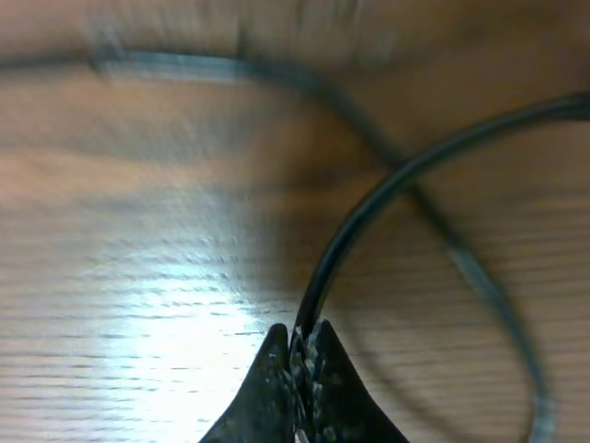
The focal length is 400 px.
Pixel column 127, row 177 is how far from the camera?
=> It's about 11.3 cm away.
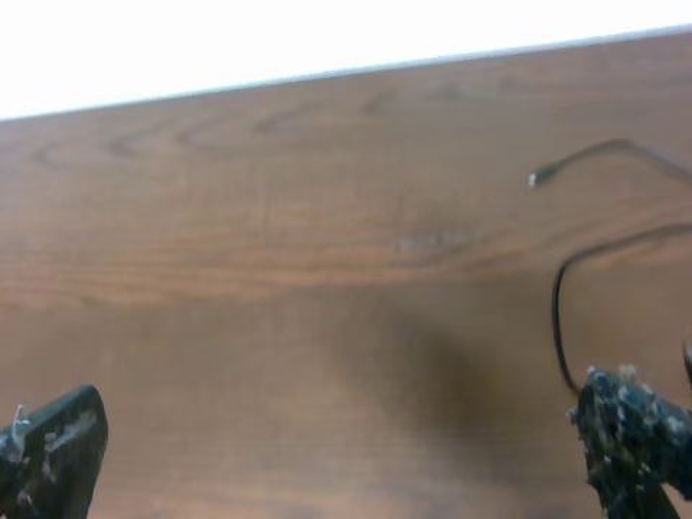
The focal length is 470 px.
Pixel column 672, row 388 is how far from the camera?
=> It's about 33.5 cm away.
